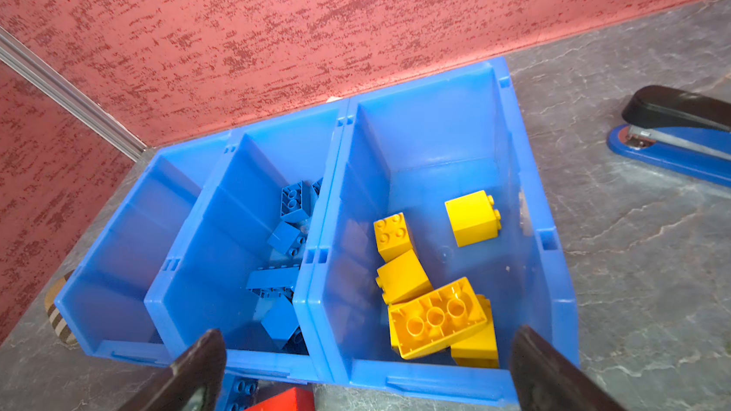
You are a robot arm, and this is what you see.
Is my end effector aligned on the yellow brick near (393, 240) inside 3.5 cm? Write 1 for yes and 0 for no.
0
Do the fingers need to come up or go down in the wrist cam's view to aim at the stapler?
up
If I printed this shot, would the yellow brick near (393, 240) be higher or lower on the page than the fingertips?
higher
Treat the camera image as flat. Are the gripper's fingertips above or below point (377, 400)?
above
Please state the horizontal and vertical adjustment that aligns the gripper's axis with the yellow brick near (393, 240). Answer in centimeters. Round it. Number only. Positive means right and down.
3, 8
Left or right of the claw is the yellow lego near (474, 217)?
right
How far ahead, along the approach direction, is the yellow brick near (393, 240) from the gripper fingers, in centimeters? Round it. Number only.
16
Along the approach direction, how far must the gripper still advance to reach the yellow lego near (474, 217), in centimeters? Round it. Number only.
17
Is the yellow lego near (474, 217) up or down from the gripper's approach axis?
down
